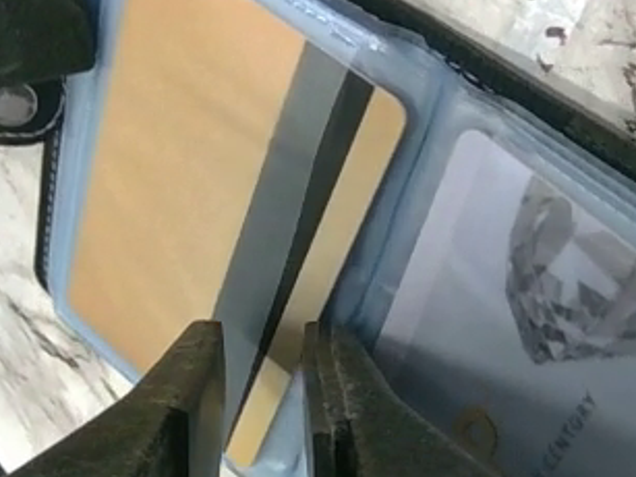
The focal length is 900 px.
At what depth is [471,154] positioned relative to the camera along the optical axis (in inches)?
4.64

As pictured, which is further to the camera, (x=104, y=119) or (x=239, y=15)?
(x=104, y=119)

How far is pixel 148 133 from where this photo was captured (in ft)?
0.516

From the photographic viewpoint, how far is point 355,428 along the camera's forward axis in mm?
95

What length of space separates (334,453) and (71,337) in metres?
0.142

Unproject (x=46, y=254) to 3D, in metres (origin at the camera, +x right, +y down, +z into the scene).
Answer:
(-0.063, 0.004, 0.207)

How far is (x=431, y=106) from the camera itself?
4.76 inches

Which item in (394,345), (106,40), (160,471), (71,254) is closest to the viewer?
(160,471)

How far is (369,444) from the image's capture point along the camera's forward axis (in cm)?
9.1

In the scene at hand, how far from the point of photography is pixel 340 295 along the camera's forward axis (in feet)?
0.459

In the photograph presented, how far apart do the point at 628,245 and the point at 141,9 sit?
87mm

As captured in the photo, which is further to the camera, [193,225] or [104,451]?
[193,225]

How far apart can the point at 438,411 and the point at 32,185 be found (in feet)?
0.399

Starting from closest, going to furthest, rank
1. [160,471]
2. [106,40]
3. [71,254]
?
[160,471] → [106,40] → [71,254]

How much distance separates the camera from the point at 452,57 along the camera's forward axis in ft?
0.398

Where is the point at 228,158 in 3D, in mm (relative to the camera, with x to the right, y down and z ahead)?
(-15, -13, 147)

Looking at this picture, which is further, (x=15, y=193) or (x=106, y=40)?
(x=15, y=193)

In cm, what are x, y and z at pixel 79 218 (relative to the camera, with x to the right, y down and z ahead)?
(-4.8, -0.4, 18.0)

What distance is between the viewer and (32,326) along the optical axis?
23.2cm

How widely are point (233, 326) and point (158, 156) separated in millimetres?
33

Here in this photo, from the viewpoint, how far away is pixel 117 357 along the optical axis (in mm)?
190

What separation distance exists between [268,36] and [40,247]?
10.5cm

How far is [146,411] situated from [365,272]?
0.150ft
